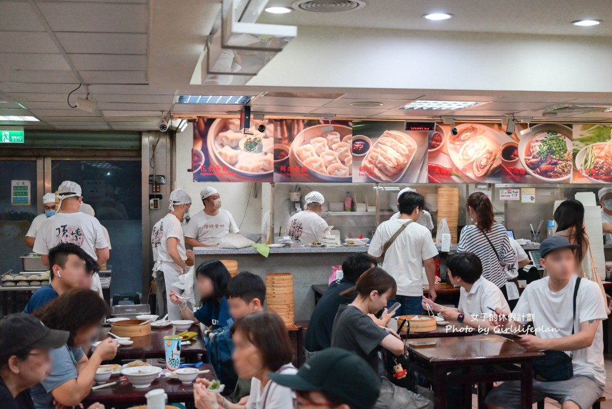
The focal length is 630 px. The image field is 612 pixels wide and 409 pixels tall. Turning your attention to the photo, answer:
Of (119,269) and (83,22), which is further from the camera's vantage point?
(119,269)

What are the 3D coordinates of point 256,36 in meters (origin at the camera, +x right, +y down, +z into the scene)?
(-0.25, -0.86, 3.25)

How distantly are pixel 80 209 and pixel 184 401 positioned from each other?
5725 millimetres

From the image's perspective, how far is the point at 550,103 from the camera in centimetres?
701

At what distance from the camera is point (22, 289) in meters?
7.09

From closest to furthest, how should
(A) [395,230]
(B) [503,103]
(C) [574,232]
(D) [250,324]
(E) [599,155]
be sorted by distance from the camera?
1. (D) [250,324]
2. (C) [574,232]
3. (A) [395,230]
4. (B) [503,103]
5. (E) [599,155]

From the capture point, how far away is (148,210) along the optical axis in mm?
9406

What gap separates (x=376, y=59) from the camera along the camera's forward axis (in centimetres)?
518

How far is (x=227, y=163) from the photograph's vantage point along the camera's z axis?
8148mm

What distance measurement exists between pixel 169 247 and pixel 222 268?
274 cm

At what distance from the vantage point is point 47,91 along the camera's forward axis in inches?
239

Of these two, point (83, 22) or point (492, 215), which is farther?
point (492, 215)

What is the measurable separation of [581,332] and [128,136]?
23.9ft

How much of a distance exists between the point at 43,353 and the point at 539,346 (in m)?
2.84

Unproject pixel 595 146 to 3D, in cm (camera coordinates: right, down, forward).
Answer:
(414, -83, 905)

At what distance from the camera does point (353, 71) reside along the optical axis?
5.18 m

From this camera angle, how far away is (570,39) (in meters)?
5.48

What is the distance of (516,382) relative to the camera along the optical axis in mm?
4098

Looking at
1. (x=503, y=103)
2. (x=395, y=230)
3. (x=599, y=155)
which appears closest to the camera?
(x=395, y=230)

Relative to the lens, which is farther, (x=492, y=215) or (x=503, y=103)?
(x=503, y=103)

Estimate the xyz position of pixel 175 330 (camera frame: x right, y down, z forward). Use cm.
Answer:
(-97, 94, 473)

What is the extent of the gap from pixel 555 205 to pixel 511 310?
202cm

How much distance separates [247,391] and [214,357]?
630 millimetres
